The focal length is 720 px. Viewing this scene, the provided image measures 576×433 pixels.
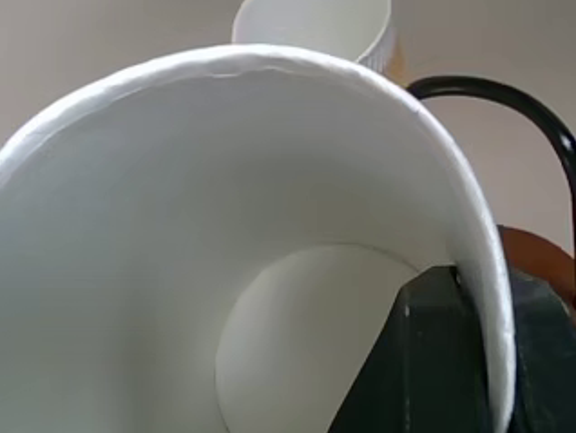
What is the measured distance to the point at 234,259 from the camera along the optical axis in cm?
12.7

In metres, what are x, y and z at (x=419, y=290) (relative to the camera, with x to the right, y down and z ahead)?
(0.014, 0.008, 0.073)

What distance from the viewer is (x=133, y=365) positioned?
0.374ft

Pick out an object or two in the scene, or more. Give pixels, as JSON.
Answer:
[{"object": "cup", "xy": [171, 341]}]

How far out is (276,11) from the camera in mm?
312

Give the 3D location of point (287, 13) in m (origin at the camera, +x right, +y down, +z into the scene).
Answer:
(0.000, -0.087, 0.311)

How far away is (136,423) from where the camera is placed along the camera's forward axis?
113 millimetres

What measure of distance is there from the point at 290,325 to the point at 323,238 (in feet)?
0.06

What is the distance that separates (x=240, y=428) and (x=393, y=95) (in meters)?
0.09

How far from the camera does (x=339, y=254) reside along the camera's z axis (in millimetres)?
130

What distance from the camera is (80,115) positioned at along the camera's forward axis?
7.1 centimetres

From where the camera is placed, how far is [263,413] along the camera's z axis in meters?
0.13

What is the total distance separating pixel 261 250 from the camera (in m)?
0.13
